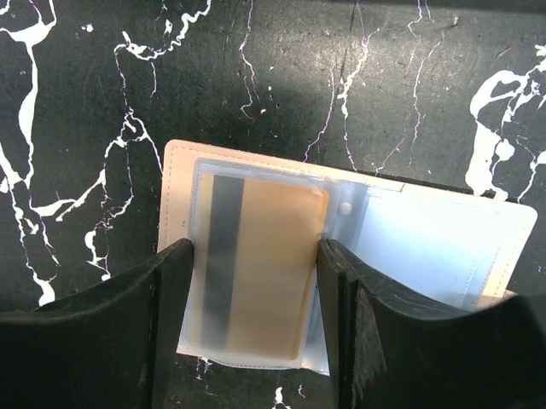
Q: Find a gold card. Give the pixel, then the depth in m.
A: 265,282, 0.154 m
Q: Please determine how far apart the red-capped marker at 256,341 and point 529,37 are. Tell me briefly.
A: I can't answer that: there isn't a red-capped marker in the photo.
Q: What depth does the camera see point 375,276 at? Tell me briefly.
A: Estimated at 0.097 m.
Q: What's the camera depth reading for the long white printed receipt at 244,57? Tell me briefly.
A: The camera can't see the long white printed receipt from here.
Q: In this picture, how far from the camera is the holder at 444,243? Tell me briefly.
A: Depth: 0.145 m.
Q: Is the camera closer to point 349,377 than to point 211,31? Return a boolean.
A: True
